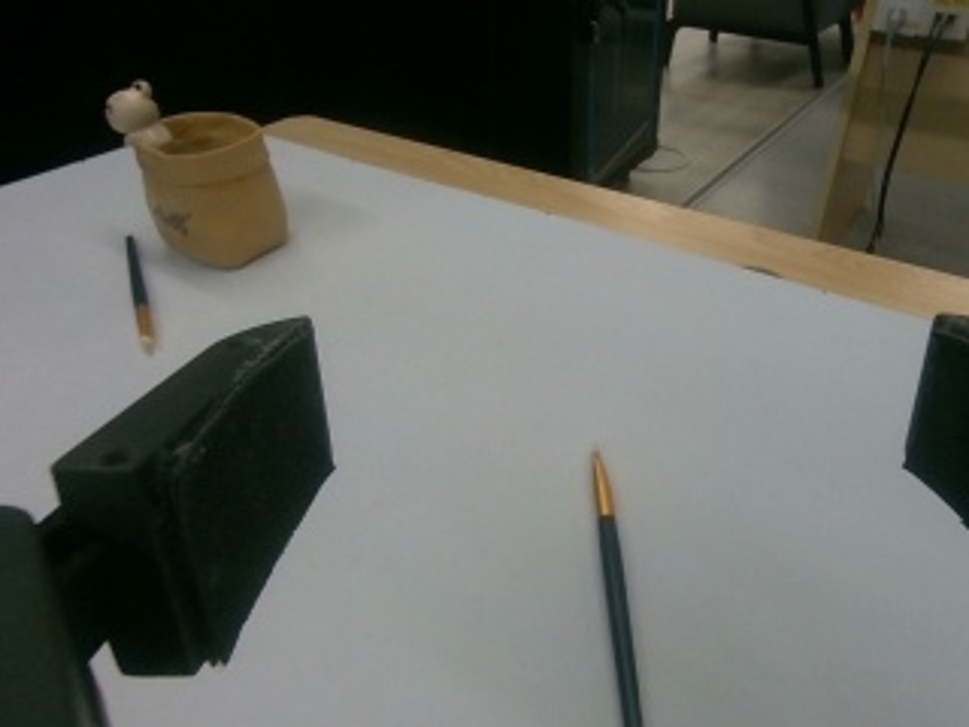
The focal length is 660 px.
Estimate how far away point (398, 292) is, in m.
0.403
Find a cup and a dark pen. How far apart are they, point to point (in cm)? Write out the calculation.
Cup: at (213, 195), depth: about 39.3 cm
Dark pen: at (610, 546), depth: about 25.2 cm
Gap in the image plane: about 28.6 cm
Depth gap = 39.3 - 25.2 = 14.1 cm
Distance = sqrt(gap in the image plane^2 + depth gap^2) = sqrt(28.6^2 + 14.1^2) = 31.9 cm
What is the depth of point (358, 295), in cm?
40.1
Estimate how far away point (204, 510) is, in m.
0.065
